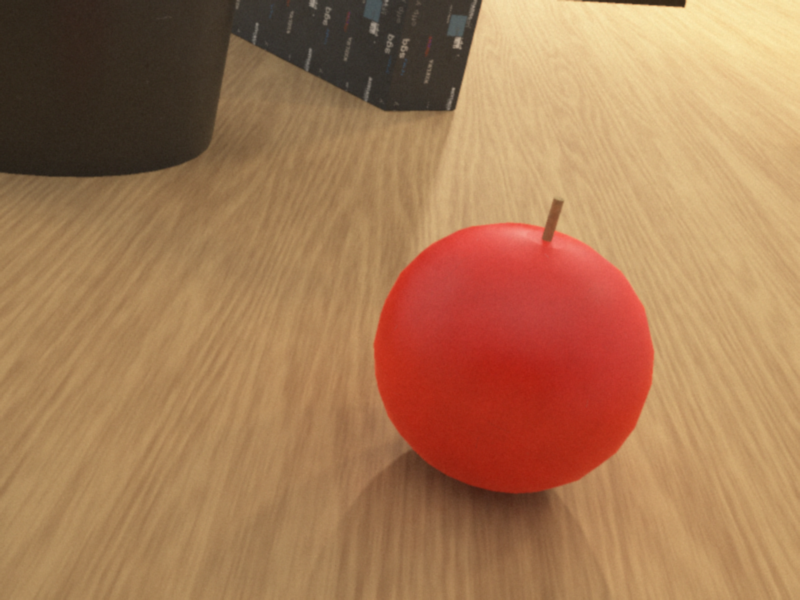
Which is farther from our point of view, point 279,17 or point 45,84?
point 279,17

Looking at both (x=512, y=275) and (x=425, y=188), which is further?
(x=425, y=188)

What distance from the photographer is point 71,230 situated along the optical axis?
1.086ft

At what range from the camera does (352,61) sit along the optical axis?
1.873 ft

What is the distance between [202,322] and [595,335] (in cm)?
12.4

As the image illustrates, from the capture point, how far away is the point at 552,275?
22.3 centimetres

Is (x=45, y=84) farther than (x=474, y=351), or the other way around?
(x=45, y=84)

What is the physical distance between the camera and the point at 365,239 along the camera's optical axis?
1.250ft

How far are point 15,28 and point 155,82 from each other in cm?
5.4

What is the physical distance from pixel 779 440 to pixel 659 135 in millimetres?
385

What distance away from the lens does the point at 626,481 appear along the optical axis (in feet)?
0.875

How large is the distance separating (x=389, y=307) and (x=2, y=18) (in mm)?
188

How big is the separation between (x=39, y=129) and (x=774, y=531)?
10.63 inches

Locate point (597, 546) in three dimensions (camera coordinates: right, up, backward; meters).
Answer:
(0.046, -0.057, -0.238)

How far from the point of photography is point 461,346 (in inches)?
8.58

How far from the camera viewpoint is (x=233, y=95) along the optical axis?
1.707 feet

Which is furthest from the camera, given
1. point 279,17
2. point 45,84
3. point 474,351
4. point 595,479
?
point 279,17

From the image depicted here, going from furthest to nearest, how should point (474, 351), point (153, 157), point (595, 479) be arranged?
point (153, 157) → point (595, 479) → point (474, 351)

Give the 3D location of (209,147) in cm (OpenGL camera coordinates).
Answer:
(-8.1, 6.5, -43.7)

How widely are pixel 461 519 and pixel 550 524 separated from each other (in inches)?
0.88

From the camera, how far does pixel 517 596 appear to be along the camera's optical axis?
21.6 cm

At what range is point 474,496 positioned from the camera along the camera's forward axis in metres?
0.245

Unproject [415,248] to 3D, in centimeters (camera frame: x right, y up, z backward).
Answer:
(0.6, 1.9, -38.4)
